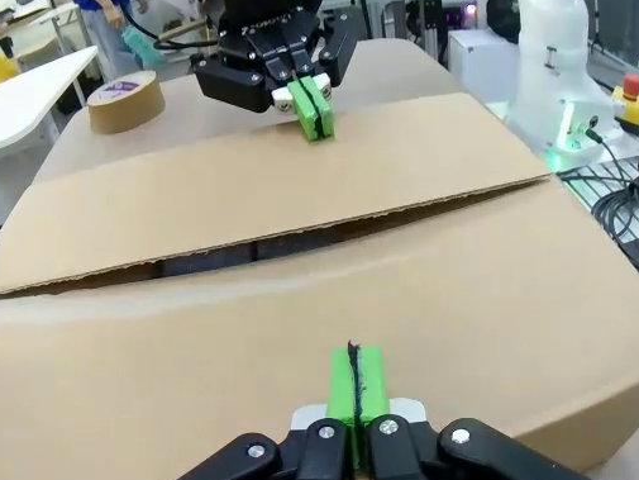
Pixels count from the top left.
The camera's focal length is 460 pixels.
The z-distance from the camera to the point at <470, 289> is 18.3 cm.
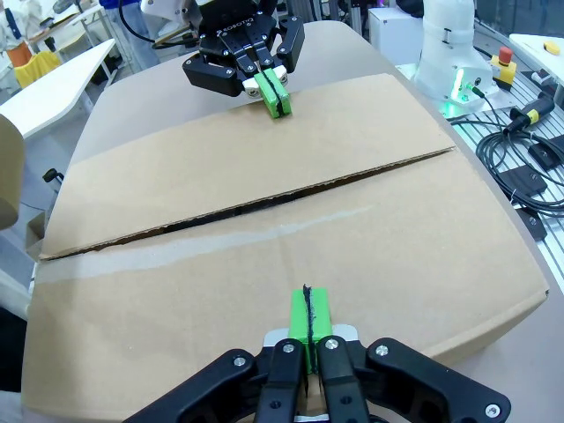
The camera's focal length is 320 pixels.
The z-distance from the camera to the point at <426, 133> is 21.8 cm.
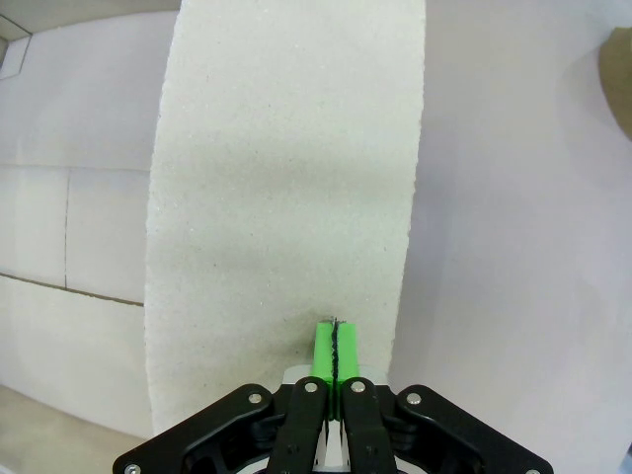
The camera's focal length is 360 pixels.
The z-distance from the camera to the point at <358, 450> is 7.3 cm.
